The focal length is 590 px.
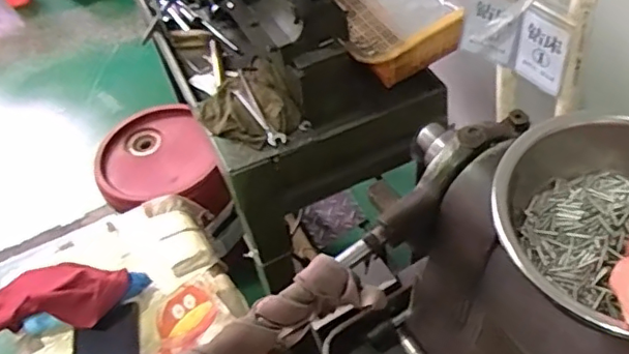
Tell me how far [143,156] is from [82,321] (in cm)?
76.3

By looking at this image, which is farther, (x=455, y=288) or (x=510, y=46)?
(x=510, y=46)

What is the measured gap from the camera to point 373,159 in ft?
3.171

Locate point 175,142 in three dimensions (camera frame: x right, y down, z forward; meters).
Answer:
(-0.333, -0.084, 1.482)

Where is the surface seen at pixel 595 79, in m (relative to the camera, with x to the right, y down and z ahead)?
(0.434, -0.151, 0.874)

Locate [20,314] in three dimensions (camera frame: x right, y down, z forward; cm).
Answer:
(-35.6, 16.8, 76.6)

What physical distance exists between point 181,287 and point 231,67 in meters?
0.451

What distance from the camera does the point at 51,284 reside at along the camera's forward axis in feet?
2.546

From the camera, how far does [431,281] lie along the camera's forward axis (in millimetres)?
591

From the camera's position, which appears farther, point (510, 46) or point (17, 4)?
point (17, 4)

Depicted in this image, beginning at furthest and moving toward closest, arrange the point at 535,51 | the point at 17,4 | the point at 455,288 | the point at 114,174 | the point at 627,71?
the point at 17,4 > the point at 114,174 > the point at 627,71 > the point at 535,51 > the point at 455,288

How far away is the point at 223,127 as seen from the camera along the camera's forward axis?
913mm

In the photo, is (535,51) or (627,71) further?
(627,71)

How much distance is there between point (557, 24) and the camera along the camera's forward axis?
0.579 metres

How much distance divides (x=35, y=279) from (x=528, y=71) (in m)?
0.663

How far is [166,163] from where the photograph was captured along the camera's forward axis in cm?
146.2

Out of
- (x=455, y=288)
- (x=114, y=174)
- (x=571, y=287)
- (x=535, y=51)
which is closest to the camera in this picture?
(x=571, y=287)

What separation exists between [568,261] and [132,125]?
1257mm

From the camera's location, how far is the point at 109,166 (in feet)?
4.740

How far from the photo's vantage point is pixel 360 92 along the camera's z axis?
92.6cm

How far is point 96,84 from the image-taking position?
7.909 ft

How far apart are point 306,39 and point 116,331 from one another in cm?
46.2

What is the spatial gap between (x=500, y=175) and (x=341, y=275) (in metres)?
0.162
